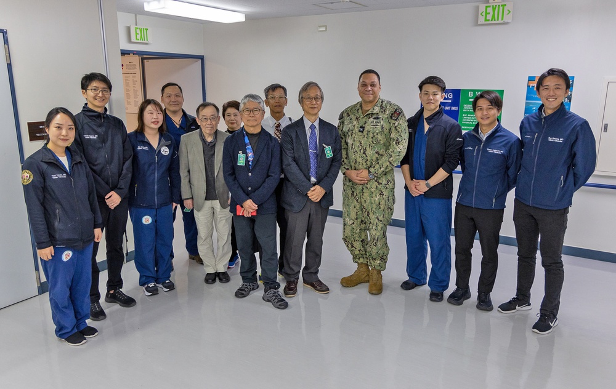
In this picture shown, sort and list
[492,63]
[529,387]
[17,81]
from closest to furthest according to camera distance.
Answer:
[529,387]
[17,81]
[492,63]

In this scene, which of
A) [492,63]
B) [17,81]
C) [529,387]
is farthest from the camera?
[492,63]

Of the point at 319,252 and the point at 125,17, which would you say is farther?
the point at 125,17

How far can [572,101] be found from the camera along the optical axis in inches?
173

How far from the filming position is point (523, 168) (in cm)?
316

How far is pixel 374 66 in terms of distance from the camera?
5.42 m

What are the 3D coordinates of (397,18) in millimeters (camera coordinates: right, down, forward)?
(1014, -2004, 5168)

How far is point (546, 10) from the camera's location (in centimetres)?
438

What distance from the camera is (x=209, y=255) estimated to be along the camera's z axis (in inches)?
157

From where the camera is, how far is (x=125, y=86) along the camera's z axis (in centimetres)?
690

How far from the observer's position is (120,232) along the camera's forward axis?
3447 millimetres

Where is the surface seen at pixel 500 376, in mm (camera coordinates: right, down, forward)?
(1143, 1081, 2693)

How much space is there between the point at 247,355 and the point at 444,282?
5.62 feet

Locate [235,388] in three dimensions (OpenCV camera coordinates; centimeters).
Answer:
(-41, 110, 257)

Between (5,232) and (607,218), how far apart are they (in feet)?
17.5

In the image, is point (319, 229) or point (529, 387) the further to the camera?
point (319, 229)

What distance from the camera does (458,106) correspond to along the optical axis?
5.01m

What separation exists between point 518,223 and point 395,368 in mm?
1383

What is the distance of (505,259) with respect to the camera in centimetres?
458

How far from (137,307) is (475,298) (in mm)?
2695

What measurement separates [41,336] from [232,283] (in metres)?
1.47

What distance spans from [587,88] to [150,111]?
3.96m

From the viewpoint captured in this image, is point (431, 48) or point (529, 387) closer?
point (529, 387)
